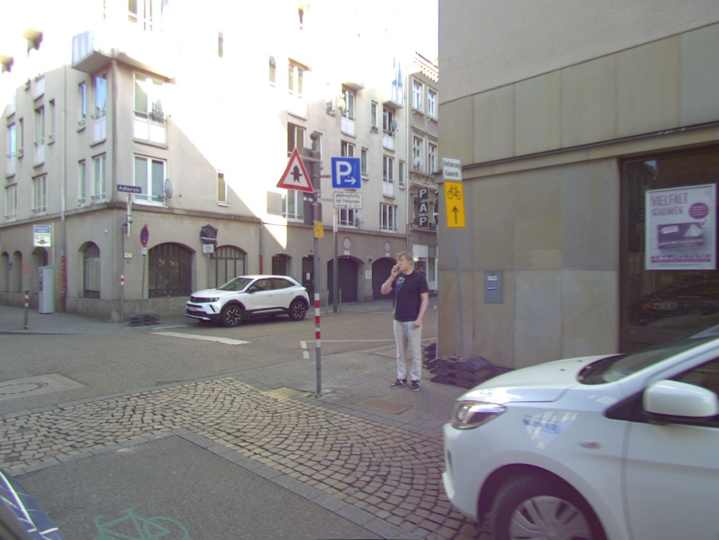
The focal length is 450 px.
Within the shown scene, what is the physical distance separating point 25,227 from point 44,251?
151 cm

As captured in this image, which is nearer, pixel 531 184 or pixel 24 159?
pixel 531 184

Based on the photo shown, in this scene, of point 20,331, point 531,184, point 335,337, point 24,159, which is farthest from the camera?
point 24,159

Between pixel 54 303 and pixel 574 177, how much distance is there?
17.9 m

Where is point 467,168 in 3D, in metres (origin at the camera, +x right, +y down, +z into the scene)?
(1.53, -1.39, 6.31)

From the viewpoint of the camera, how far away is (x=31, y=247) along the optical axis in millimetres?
18478

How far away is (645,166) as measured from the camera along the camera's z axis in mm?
4906

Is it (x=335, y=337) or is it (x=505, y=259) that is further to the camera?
(x=335, y=337)

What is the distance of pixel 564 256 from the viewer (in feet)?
17.8

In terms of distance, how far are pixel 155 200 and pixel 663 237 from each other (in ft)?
48.4

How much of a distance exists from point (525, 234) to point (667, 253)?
1.56 meters

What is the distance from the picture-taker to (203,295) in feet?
45.1

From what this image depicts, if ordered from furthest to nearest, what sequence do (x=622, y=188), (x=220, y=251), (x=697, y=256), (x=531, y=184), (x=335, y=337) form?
(x=220, y=251) > (x=335, y=337) > (x=531, y=184) > (x=622, y=188) > (x=697, y=256)

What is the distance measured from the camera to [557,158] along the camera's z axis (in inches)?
215

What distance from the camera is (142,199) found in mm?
14991

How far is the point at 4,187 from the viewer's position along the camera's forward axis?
2069 cm

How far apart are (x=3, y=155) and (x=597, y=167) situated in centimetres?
2495

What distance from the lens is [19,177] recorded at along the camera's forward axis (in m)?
19.5

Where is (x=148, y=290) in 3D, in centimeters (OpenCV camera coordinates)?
(-696, 66, 1495)

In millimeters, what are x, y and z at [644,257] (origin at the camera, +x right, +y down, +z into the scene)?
(3210, -141, 4989)

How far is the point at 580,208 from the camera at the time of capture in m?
5.31

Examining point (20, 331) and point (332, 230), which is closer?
point (20, 331)

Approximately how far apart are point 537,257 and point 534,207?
62cm
